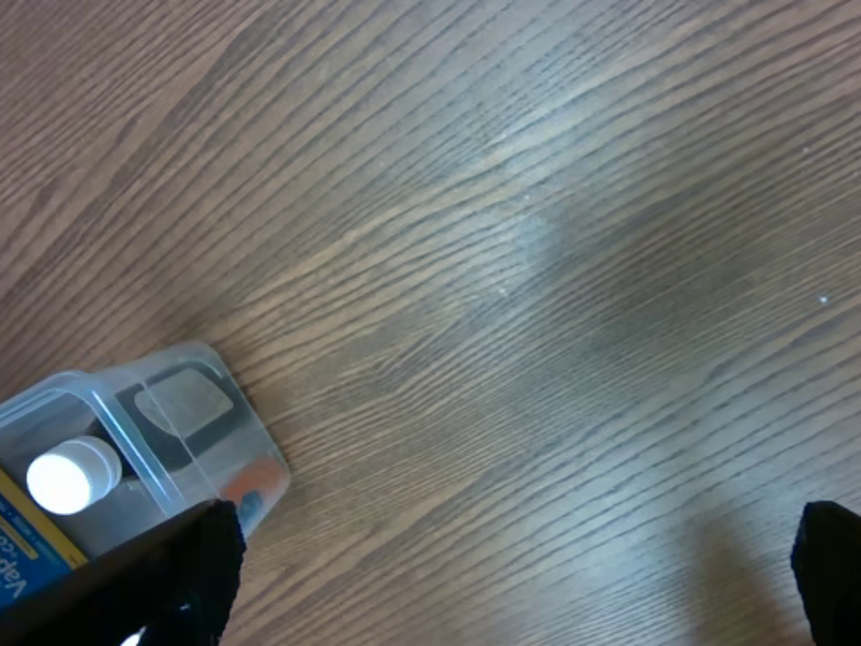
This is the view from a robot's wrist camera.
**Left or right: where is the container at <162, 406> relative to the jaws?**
From what I can see, left.

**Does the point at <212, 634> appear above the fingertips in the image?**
No.

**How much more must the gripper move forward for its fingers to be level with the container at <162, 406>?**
About 179 millimetres.

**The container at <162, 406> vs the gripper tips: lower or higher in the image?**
In the image, the container at <162, 406> appears higher than the gripper tips.

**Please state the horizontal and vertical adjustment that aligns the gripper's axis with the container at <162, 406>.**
Go 180 millimetres left and 93 millimetres down.

